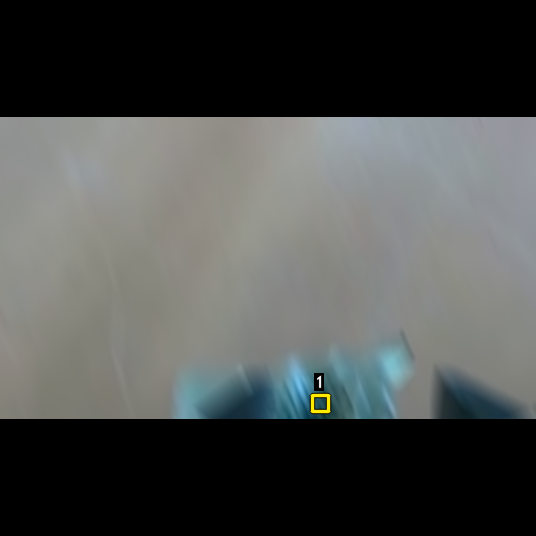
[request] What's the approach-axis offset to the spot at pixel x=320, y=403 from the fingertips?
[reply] 0.9cm
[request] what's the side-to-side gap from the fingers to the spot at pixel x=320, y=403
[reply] left 1.0cm
